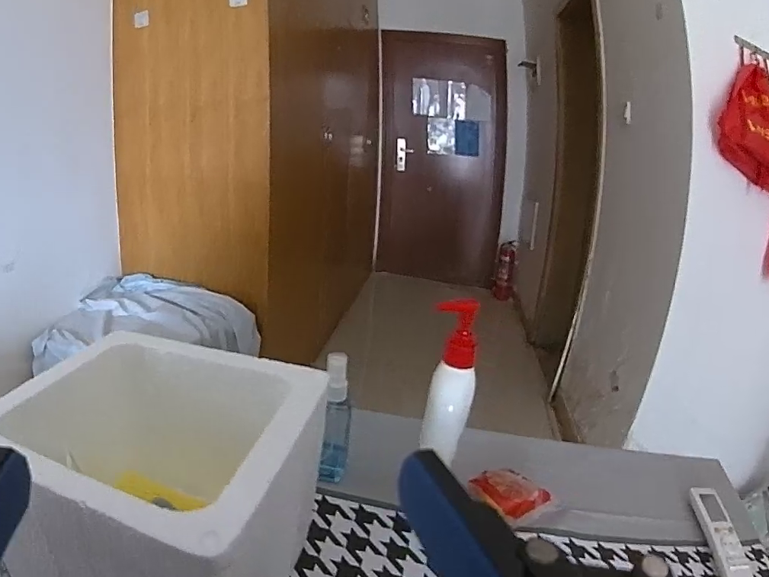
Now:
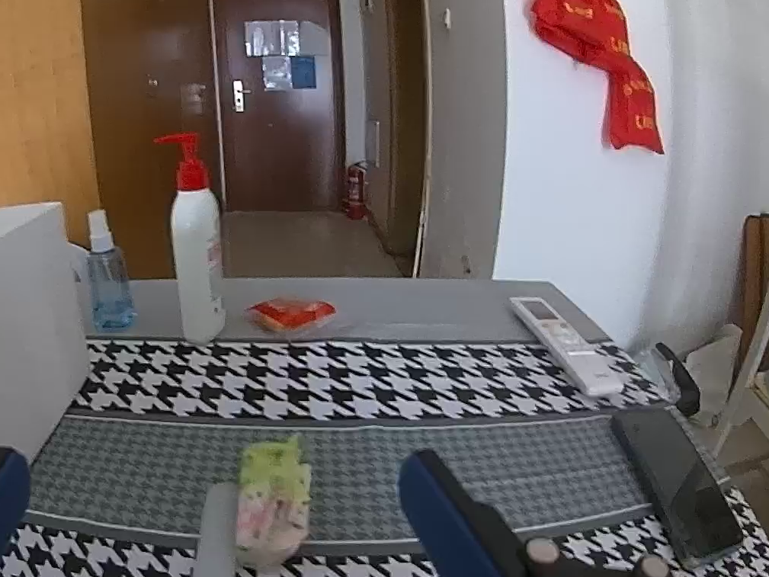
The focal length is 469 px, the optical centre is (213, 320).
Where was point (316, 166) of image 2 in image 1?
[468, 237]
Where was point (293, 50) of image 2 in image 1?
[459, 114]
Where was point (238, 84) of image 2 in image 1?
[402, 142]
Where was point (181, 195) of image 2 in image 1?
[447, 369]
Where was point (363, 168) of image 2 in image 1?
[515, 248]
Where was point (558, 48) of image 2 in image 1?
[736, 167]
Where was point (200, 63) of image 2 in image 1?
[366, 115]
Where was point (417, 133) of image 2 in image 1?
[576, 221]
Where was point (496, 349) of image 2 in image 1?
[673, 552]
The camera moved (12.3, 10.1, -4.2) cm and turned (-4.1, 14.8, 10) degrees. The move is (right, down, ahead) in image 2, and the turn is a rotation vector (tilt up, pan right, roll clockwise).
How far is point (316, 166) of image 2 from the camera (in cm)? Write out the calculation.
Same point in image 1: (468, 237)
Lens distortion: too large to triangulate
Depth by eye ≈ 366.6 cm
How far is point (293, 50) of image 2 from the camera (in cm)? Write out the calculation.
Same point in image 1: (459, 114)
Lens distortion: too large to triangulate
Depth by eye ≈ 325.7 cm
